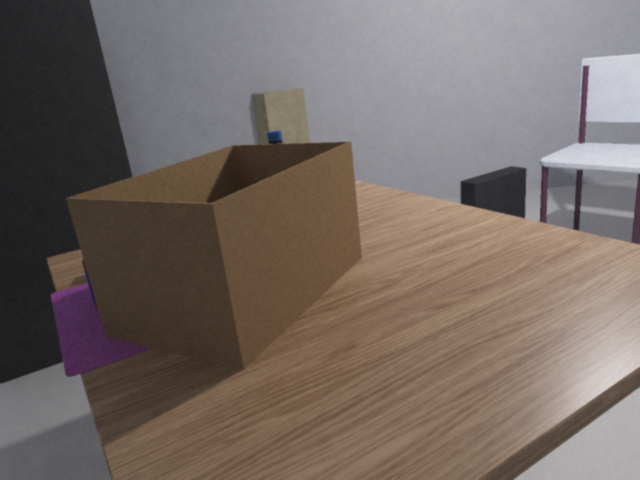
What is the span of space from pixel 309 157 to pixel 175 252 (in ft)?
1.240

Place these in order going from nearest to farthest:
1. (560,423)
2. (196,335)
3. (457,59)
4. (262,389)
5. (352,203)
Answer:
1. (560,423)
2. (262,389)
3. (196,335)
4. (352,203)
5. (457,59)

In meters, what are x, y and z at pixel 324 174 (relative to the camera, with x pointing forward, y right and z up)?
(0.800, 0.007, 0.104)

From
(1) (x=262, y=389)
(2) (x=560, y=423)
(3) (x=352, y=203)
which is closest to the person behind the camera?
(2) (x=560, y=423)

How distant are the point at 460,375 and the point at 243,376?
10.34 inches

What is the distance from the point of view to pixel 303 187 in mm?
744

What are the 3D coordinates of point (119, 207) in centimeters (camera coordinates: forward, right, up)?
(64.6, -25.8, 4.2)

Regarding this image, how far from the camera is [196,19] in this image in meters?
3.140

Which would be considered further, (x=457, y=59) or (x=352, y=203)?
(x=457, y=59)

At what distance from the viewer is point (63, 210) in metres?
1.815

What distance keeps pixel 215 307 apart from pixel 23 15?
152.6cm

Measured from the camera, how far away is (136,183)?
31.19 inches

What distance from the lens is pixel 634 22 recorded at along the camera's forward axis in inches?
119.50

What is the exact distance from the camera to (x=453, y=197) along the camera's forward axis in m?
3.436

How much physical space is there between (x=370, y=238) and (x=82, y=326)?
561 millimetres

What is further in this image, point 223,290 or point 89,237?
point 89,237

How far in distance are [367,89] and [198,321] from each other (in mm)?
2837

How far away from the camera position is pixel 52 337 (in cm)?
189.6

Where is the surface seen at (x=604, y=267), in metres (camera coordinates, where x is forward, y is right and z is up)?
(0.800, 0.453, -0.044)

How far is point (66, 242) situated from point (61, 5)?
811 millimetres

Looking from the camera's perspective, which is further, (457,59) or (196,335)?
(457,59)

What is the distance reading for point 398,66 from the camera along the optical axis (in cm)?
318.1

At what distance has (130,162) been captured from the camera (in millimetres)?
3471
